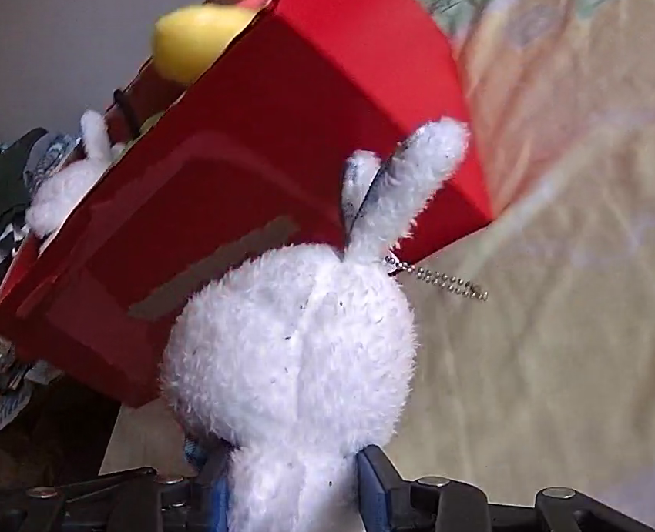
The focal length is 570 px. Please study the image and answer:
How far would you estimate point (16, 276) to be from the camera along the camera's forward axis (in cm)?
37.1

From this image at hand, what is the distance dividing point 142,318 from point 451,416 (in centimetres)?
18.5

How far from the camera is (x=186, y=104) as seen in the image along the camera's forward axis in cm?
20.8

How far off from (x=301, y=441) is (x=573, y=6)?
11.54 inches

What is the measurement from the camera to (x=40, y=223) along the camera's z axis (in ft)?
1.140

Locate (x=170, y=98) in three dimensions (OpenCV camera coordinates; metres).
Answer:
(-0.118, -0.130, 0.418)

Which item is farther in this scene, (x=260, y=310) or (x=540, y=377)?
(x=540, y=377)

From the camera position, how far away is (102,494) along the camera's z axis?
90mm

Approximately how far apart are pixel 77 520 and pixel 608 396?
0.511 ft

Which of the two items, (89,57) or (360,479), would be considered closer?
(360,479)

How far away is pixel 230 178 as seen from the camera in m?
0.234

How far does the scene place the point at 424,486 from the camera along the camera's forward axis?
97 mm

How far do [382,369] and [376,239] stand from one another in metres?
0.036

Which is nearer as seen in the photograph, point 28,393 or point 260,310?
point 260,310

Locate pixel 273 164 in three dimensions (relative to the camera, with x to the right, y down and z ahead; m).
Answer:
(-0.021, -0.041, 0.229)

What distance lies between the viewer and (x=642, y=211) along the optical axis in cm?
19.1

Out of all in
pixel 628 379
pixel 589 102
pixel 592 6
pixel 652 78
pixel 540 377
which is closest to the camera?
pixel 628 379

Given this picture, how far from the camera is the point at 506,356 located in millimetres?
204

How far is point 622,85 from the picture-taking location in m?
0.230

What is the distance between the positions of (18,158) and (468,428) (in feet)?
2.823

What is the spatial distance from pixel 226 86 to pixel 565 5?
8.69 inches

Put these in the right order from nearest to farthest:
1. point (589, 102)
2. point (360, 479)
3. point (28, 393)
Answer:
point (360, 479) < point (589, 102) < point (28, 393)

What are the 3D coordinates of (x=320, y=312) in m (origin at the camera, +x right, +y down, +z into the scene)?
(-0.002, 0.011, 0.142)
